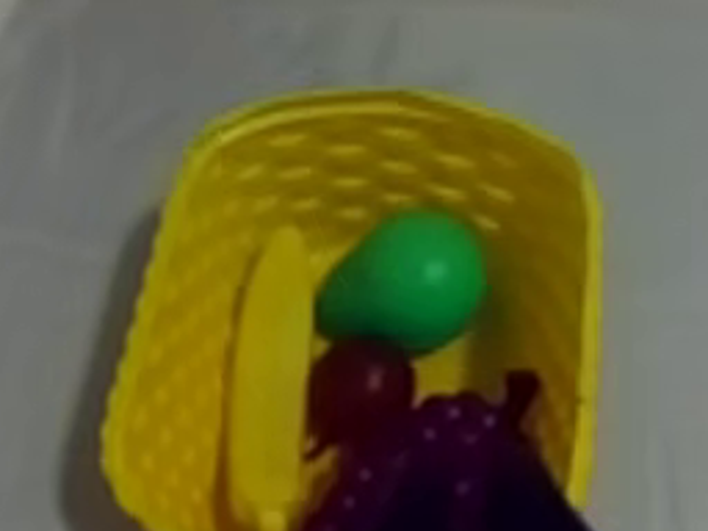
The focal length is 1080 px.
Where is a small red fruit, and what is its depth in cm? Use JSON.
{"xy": [360, 385], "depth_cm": 48.3}
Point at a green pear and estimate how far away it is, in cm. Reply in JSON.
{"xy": [407, 277], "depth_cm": 49.5}
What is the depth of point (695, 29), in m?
0.677
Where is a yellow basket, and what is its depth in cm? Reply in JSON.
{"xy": [156, 385], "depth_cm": 43.2}
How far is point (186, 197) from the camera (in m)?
0.468
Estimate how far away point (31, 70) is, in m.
0.674
